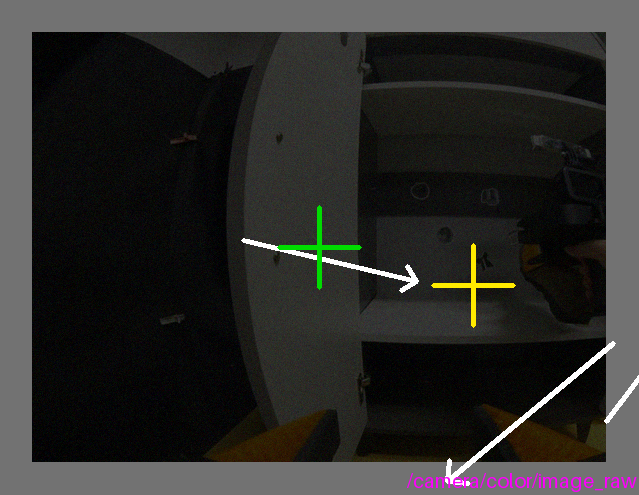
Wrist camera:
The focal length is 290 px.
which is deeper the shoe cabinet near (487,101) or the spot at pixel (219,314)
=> the spot at pixel (219,314)
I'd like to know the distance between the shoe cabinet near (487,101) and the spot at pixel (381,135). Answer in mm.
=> 290 mm
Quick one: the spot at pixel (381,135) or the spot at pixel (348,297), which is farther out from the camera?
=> the spot at pixel (381,135)
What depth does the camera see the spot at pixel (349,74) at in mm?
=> 341 mm
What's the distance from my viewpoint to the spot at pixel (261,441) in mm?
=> 101 mm
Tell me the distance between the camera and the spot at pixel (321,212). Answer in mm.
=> 283 mm
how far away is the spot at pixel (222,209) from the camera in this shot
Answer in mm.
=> 960 mm
